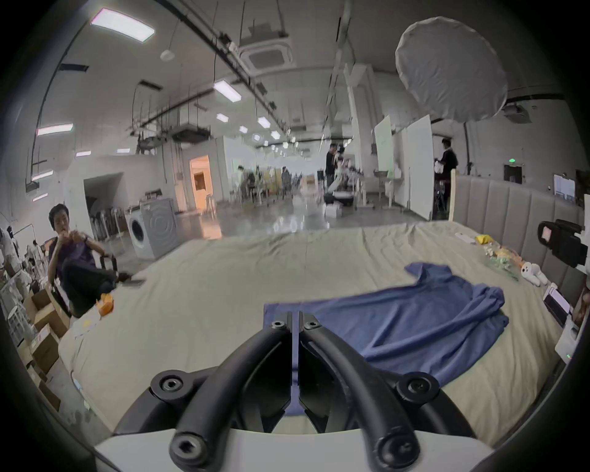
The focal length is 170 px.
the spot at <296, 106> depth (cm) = 645.2
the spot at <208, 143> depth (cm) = 608.2
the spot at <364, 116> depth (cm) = 480.7
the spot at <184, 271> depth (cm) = 69.1
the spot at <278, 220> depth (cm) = 364.0
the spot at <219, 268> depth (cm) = 70.2
